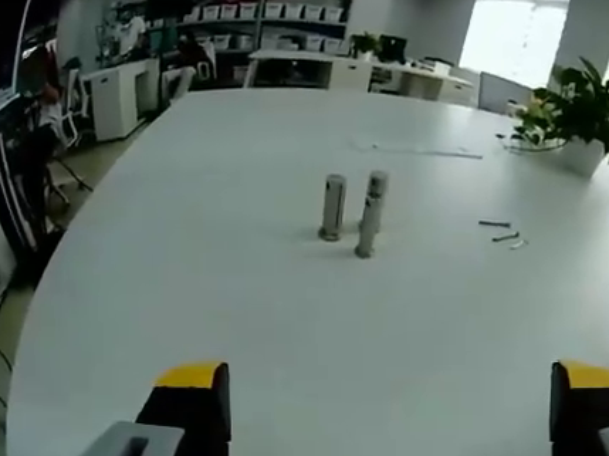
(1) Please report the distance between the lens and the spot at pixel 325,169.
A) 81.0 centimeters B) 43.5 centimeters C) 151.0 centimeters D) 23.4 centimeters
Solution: B
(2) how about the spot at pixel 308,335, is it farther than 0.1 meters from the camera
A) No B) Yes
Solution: B
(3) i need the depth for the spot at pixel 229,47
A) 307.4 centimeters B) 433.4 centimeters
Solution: B
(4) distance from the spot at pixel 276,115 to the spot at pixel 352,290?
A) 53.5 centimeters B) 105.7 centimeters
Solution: A
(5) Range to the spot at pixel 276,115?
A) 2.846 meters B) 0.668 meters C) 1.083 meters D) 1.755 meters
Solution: B
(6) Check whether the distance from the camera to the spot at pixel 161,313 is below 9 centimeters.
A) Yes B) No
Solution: B
